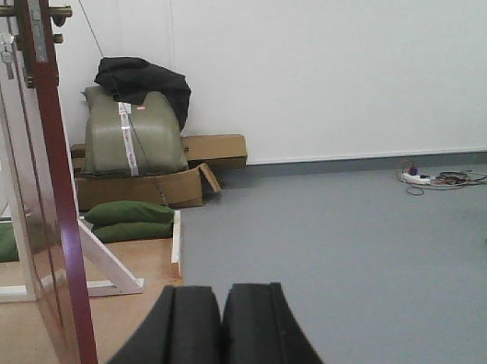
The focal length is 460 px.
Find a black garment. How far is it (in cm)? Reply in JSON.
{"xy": [143, 78], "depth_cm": 289.9}
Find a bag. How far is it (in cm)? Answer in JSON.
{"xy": [143, 139], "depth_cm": 276.7}
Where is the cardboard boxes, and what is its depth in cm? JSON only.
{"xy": [139, 187], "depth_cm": 283.0}
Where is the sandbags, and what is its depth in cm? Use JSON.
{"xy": [129, 213], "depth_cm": 240.8}
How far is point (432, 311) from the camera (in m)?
1.76
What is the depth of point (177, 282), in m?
1.98
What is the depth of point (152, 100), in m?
2.91
